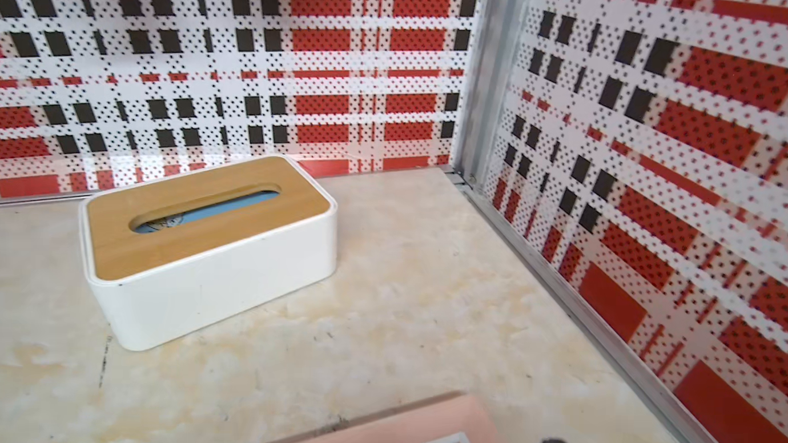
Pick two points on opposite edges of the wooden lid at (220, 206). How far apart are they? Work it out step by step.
Real size ≈ 17.6 cm
Edges: (90, 242), (310, 182)
Size in the image = √((310 - 90)² + (242 - 182)²) = 228 px
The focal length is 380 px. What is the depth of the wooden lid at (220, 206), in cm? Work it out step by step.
Depth = focal length × real size / size in the image = 380 × 17.6 / 228 = 29.3 cm
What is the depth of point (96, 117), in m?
0.450
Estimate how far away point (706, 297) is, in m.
0.295
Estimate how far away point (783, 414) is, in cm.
25.8
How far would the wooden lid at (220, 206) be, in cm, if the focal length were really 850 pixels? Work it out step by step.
Depth = focal length × real size / size in the image = 850 × 17.6 / 228 = 65.6 cm
